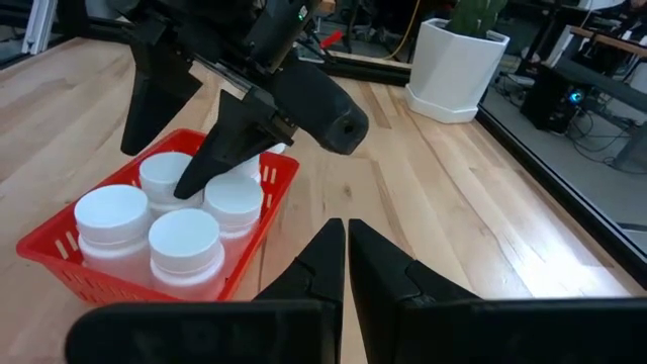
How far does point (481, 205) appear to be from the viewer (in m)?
0.378

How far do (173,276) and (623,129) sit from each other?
154.34 inches

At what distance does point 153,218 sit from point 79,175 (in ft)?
0.489

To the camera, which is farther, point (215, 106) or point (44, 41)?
point (44, 41)

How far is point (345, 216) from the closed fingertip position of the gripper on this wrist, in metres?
0.213

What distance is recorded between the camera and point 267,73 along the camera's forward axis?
0.635 feet

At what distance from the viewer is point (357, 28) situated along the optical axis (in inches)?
146.47

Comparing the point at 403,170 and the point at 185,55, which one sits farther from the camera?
the point at 403,170

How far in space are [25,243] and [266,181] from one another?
0.161 m

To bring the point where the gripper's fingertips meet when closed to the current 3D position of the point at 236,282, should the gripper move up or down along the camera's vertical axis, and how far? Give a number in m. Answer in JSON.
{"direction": "down", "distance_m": 0.038}

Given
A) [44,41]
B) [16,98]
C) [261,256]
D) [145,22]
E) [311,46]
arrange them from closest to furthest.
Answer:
1. [145,22]
2. [261,256]
3. [16,98]
4. [44,41]
5. [311,46]

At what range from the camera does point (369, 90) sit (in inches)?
24.61

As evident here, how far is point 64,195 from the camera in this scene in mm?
277

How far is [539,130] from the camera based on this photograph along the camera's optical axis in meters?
3.009

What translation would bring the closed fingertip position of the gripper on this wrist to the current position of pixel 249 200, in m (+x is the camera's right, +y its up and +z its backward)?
(-0.057, 0.005, -0.099)

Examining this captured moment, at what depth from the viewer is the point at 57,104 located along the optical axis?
390 mm

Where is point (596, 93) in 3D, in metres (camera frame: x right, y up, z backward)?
(2.482, 0.777, -2.943)

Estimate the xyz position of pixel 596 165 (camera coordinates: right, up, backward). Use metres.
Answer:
(2.219, 0.114, -2.631)

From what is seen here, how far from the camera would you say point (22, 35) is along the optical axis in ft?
1.738

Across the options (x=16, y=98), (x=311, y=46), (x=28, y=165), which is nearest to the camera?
(x=28, y=165)

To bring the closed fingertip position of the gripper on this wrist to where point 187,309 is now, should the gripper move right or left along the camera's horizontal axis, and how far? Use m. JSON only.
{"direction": "left", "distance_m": 0.025}

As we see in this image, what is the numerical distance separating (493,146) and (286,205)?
1.222 ft

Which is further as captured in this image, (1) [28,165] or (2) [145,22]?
(1) [28,165]

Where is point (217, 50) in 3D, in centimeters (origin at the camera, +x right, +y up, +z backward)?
(-6.2, 7.6, -19.3)

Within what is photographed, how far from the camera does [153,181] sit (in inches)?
8.11

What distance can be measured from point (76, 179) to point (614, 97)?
3743 millimetres

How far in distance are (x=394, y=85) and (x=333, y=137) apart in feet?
1.794
